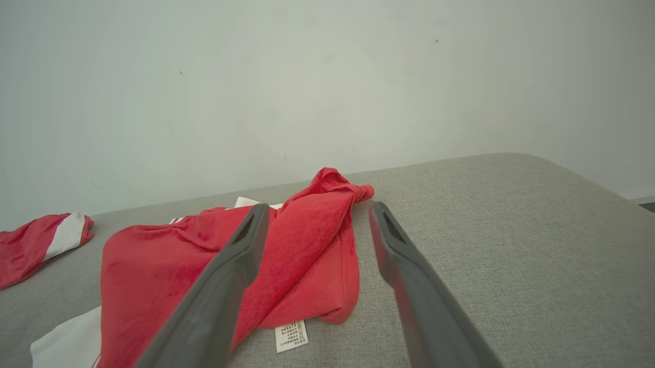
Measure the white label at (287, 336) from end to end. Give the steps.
Actual span ≈ 2.6 cm
Edge pixels: (275, 340), (306, 331)
Span in the image = √((306 − 275)² + (340 − 331)²) = 32 px
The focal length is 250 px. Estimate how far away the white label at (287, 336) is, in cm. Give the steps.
Depth = focal length × actual span / span in the image = 250 × 2.6 / 32 = 20.3 cm
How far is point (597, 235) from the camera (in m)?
0.24
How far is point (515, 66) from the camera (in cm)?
54.0
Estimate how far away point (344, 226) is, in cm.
29.2
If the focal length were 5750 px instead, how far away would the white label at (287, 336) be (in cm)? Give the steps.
Depth = focal length × actual span / span in the image = 5750 × 2.6 / 32 = 467.2 cm
